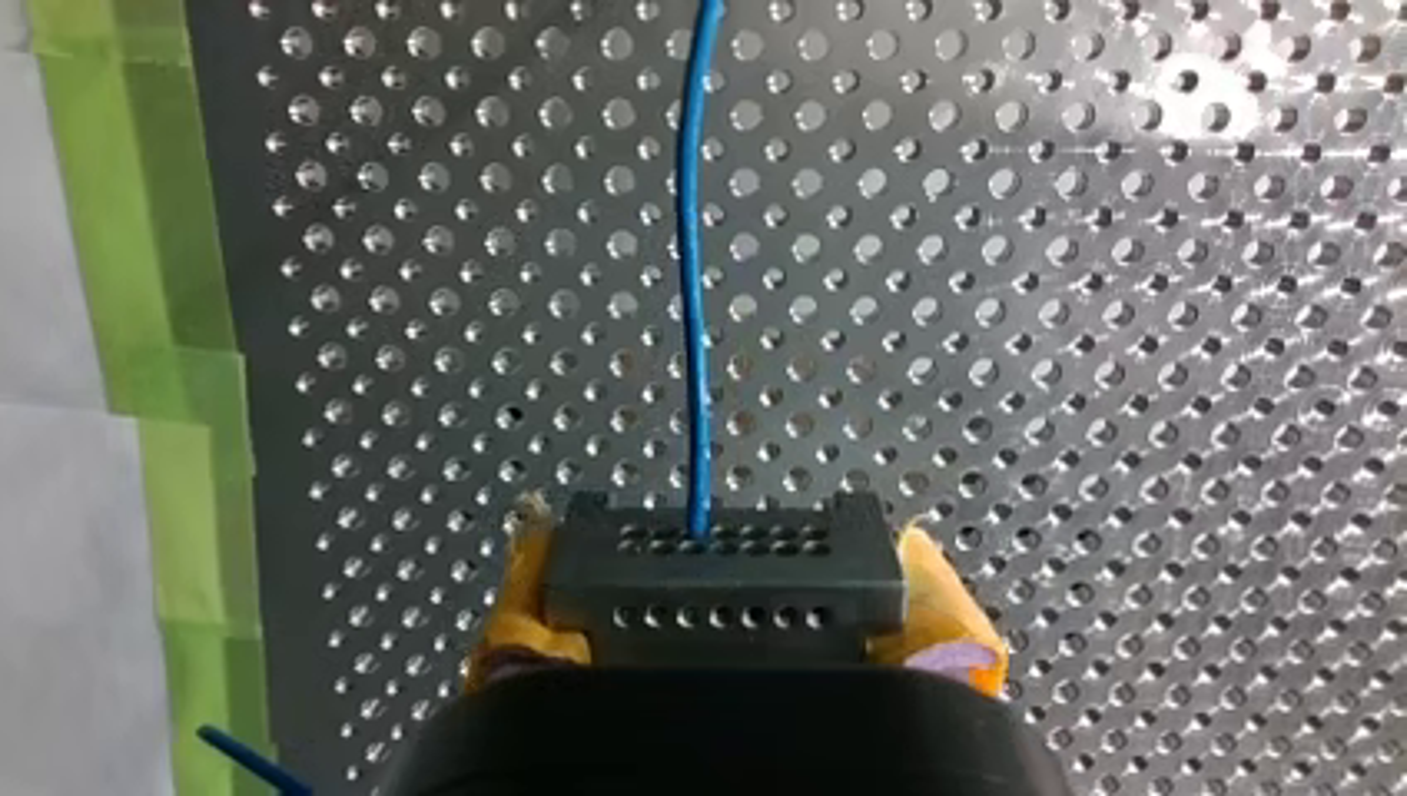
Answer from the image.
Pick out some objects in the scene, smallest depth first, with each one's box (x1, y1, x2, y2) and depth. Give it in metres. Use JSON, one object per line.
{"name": "green tape", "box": [30, 0, 272, 796], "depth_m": 0.318}
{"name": "white paper sheet", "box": [0, 50, 106, 411], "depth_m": 0.349}
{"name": "white paper sheet", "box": [0, 405, 173, 796], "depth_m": 0.402}

